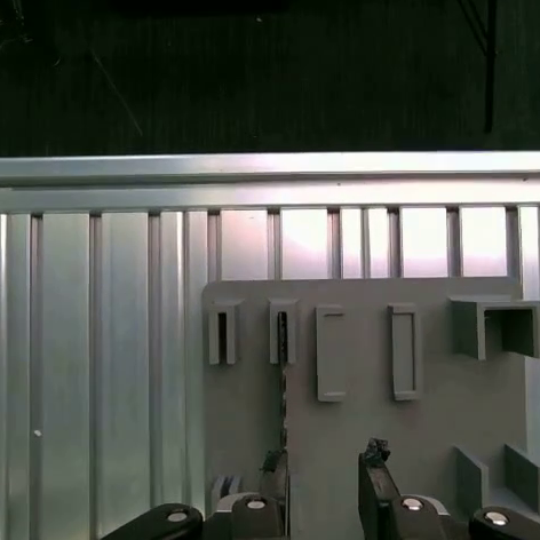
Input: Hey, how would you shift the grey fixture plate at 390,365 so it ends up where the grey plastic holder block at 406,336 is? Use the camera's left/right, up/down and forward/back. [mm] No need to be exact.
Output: right by 8 mm, up by 19 mm, back by 7 mm
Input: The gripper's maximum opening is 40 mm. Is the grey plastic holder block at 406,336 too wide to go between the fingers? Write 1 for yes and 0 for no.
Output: 0
